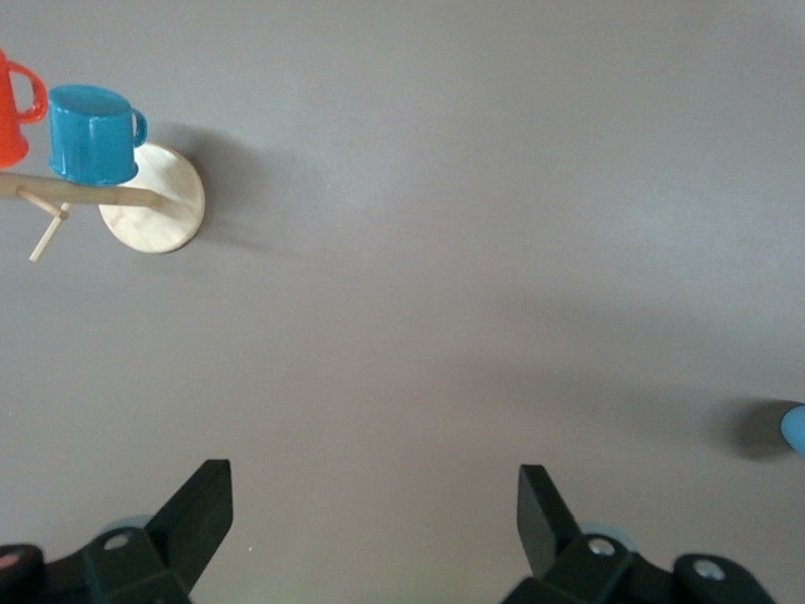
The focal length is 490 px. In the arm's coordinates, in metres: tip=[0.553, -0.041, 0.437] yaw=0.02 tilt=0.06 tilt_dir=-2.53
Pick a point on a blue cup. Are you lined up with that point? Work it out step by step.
Blue cup: pixel (96, 128)
Going straight down, the gripper lands at: (417, 313)
Offset right in the image ≈ -0.280 m
Offset up in the image ≈ 0.192 m
Image right, in the arm's axes = (cos(yaw), sin(yaw)) = (cos(0.02), sin(0.02)) = (1.000, 0.020)
Image up, in the arm's axes = (-sin(yaw), cos(yaw)) = (-0.020, 1.000)
Move = offset right × image right + offset up × image up = -0.280 × (1.000, 0.020) + 0.192 × (-0.020, 1.000) = (-0.284, 0.186) m
Target = tip + move = (0.553, -0.041) + (-0.284, 0.186) = (0.269, 0.145) m
Distance to move = √((-0.284)² + 0.186²) = 0.339 m
Lined up (within 0.02 m)? 0.339 ≥ 0.02, so no
